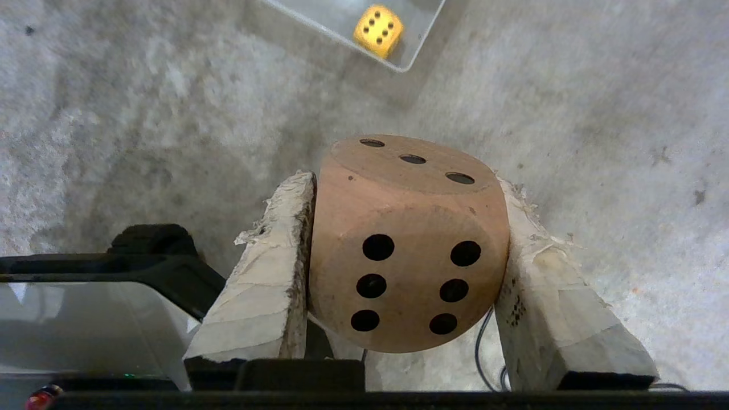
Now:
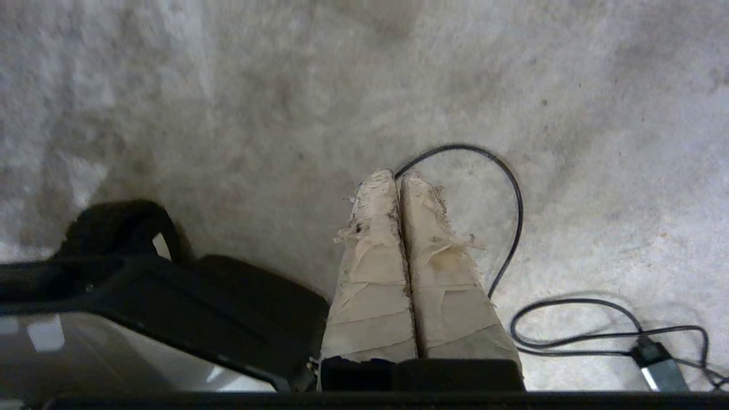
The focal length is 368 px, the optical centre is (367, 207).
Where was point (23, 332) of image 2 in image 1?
[82, 299]
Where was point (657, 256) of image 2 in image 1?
[632, 311]
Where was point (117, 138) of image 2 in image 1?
[166, 174]
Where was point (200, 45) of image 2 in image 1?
[249, 106]
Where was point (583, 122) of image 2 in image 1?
[553, 183]
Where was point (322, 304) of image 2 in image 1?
[321, 339]
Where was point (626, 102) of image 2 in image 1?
[587, 169]
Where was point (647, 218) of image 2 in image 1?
[617, 272]
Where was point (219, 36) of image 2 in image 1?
[264, 99]
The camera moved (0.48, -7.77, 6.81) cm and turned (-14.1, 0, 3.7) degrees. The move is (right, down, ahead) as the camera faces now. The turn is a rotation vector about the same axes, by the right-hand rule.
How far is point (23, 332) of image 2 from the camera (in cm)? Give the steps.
In image 1: (82, 299)
Lens distortion: small
Corrected for the turn = (82, 299) rotated by (14.1, 0, -3.7) degrees = (96, 224)
Shift in y = 224 - 332 = -108 px
Pixels from centre = 224 - 207 = 17 px
Depth = (focal length * move down - pixels from centre * move ahead) / shift = (368 * (-7.77) - 17 * 6.81) / (-108) = (-2859.36 - 115.77) / (-108) = -2975.13 / (-108) = 27.5 cm
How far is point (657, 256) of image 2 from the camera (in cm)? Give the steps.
In image 1: (632, 311)
Lens distortion: small
Corrected for the turn = (632, 311) rotated by (14.1, 0, -3.7) degrees = (627, 201)
Shift in y = 201 - 256 = -55 px
Pixels from centre = 201 - 207 = -6 px
Depth = (focal length * move down - pixels from centre * move ahead) / shift = (368 * (-7.77) - (-6) * 6.81) / (-55) = (-2859.36 - (-40.86)) / (-55) = -2818.5 / (-55) = 51.2 cm
